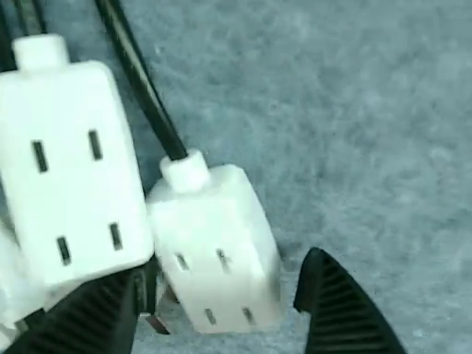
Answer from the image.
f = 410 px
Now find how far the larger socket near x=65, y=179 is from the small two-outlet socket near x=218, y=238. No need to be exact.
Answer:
4 cm
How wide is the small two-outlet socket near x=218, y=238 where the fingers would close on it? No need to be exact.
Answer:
3 cm
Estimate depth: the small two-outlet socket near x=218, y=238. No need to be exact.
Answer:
11 cm
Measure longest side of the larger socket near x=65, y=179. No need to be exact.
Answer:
6 cm
